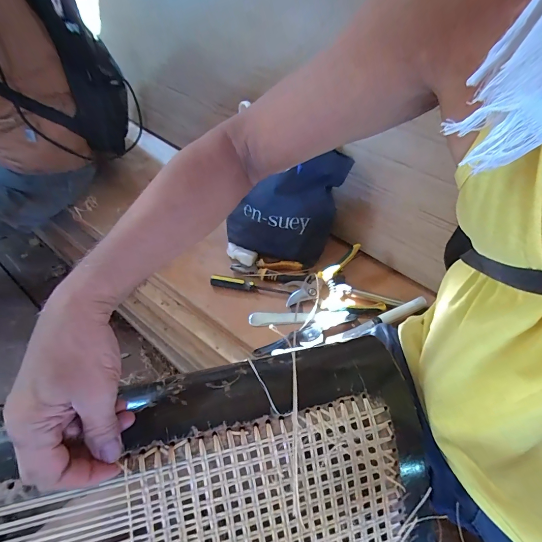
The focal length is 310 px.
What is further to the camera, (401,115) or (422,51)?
(401,115)

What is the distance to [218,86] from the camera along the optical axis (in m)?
0.806

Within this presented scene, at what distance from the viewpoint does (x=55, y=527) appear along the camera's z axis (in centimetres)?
25.5

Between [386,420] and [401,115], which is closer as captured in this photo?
[401,115]

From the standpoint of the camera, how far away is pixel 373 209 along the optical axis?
0.642 meters

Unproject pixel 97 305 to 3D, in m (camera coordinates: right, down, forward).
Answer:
(-0.138, 0.028, 0.248)

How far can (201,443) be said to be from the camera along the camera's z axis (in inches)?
11.20

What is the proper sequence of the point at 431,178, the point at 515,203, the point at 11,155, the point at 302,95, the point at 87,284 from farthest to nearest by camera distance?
1. the point at 11,155
2. the point at 431,178
3. the point at 302,95
4. the point at 87,284
5. the point at 515,203

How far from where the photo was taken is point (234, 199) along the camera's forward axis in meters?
0.345

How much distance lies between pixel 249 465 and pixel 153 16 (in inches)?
35.39

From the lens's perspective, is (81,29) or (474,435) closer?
(474,435)

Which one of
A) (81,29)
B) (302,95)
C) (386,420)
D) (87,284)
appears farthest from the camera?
(81,29)

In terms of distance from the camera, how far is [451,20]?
0.189 metres

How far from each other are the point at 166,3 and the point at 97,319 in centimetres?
73.3

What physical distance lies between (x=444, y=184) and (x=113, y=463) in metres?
0.612

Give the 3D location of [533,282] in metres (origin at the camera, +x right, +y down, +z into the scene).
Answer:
(0.192, 0.009, 0.229)

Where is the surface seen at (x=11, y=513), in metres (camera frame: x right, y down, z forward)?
(-0.207, 0.193, 0.249)

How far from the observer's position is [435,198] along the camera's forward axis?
0.571 meters

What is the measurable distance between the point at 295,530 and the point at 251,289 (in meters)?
0.386

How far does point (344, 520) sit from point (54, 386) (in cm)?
28.4

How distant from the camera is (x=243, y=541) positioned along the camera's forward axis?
0.278 meters

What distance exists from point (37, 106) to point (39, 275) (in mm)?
554

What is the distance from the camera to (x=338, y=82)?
9.74 inches
